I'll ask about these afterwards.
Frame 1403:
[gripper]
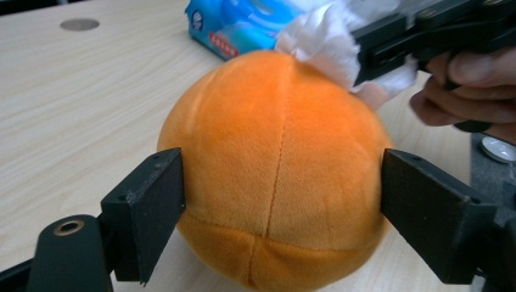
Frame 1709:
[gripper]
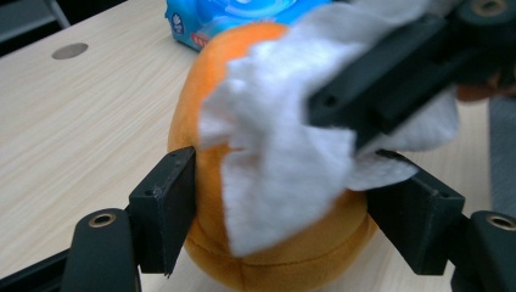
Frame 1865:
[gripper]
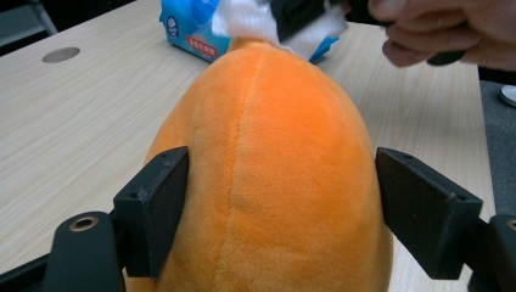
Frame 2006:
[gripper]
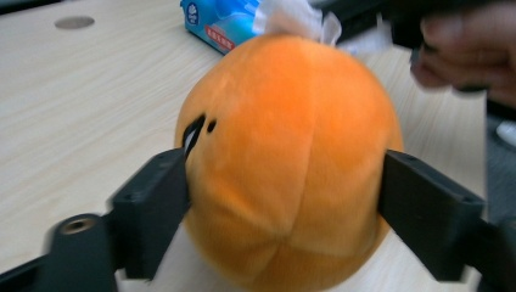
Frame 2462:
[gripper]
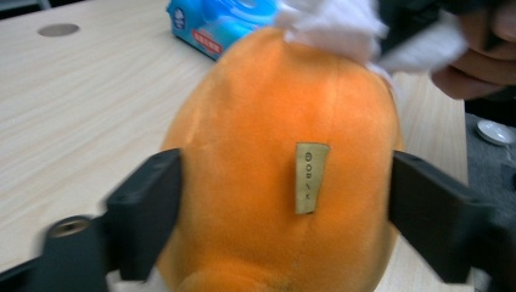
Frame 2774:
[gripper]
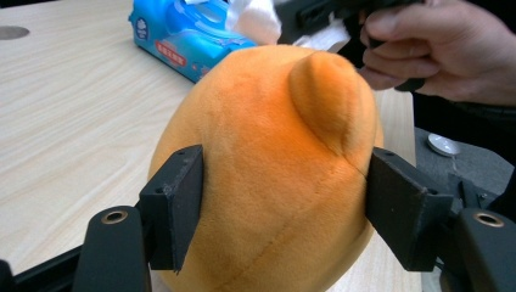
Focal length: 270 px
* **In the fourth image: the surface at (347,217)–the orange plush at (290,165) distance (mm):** 26
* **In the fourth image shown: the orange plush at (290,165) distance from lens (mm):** 78
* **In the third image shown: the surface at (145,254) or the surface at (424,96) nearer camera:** surface at (145,254)
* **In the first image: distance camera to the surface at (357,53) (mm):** 110
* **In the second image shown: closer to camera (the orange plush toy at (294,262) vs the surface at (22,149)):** orange plush toy at (294,262)
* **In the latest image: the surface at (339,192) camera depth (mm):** 80
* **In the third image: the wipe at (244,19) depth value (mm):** 137
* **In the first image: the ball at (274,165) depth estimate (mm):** 82
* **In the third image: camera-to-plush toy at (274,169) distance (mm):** 73
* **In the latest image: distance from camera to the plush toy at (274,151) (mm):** 83
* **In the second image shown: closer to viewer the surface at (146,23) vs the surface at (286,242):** surface at (286,242)
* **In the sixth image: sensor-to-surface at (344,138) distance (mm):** 80
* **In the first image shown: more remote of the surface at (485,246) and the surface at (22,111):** surface at (22,111)
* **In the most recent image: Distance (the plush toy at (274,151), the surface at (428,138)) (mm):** 1639
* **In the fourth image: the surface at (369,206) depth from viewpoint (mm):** 88
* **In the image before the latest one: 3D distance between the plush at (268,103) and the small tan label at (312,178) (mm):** 26
